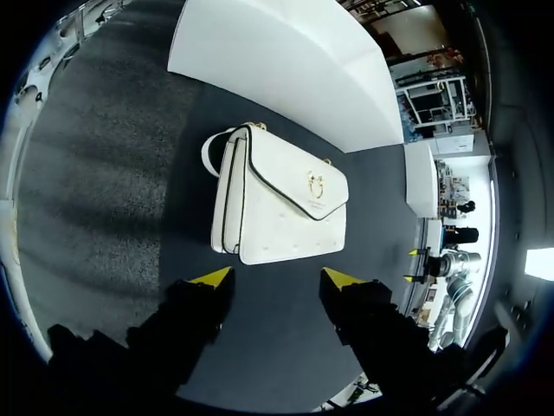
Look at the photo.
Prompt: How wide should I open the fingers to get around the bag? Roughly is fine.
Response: The breadth of the bag is about 129 mm.

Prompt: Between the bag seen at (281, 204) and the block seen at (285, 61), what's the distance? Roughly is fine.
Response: Going straight from the bag to the block covers 162 mm.

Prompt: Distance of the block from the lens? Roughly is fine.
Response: In camera coordinates, the block has a depth of 159 mm.

